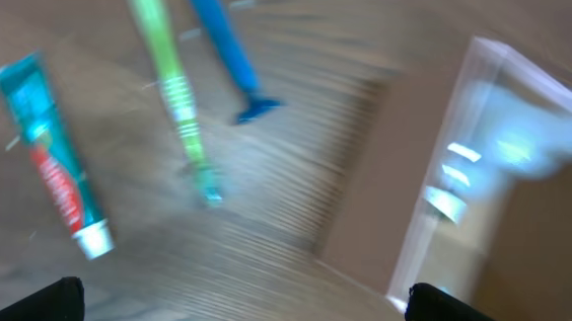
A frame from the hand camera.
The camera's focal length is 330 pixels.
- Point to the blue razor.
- [231, 56]
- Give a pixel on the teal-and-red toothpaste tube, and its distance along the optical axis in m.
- [52, 161], 0.226 m
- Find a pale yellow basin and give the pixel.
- The camera can't see the pale yellow basin from here.
